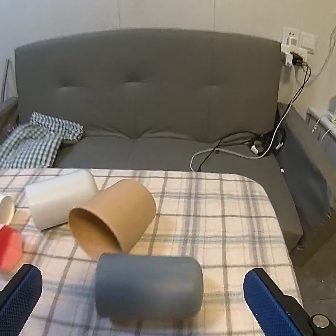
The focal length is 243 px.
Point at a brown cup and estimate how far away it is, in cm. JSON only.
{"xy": [113, 220], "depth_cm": 25.7}
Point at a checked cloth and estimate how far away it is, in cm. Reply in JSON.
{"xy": [34, 145], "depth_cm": 82.8}
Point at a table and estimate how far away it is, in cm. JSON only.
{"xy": [222, 217], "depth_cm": 36.0}
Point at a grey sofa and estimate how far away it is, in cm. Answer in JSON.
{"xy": [152, 106], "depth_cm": 90.9}
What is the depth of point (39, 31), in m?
0.850
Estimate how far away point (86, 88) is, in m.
0.908
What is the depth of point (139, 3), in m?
0.747
